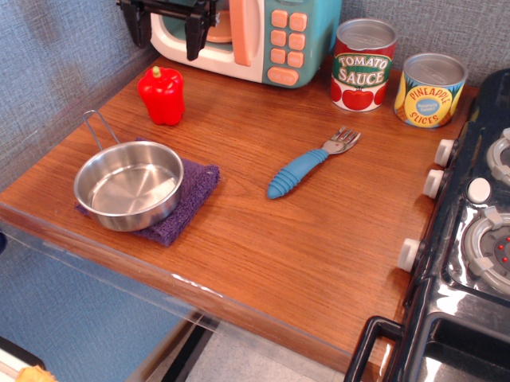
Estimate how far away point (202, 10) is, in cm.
44.4
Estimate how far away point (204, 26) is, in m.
0.457
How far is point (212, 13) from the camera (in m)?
0.447
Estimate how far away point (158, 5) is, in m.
0.454
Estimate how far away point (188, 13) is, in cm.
45.1
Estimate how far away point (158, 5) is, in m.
0.455
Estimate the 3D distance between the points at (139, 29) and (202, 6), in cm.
7.2
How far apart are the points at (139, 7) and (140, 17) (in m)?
0.014
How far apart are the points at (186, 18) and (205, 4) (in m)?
0.022
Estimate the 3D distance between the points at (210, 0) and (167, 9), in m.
0.047
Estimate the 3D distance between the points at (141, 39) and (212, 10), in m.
0.085
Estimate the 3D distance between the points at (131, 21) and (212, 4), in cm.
8.5
